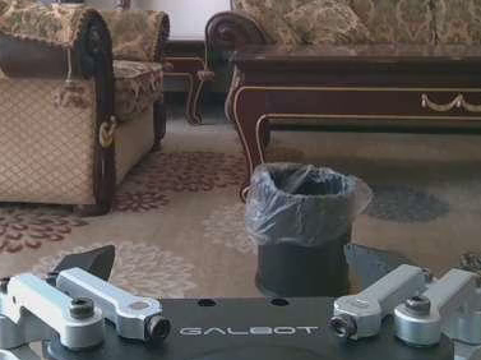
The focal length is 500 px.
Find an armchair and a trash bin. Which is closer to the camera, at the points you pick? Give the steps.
Armchair: at (32, 120), depth ~ 157.6 cm
Trash bin: at (304, 208), depth ~ 107.9 cm
Depths: 107.9 < 157.6
Answer: trash bin
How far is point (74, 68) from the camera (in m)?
1.41
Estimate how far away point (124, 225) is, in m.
1.58
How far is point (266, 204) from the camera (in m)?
1.11
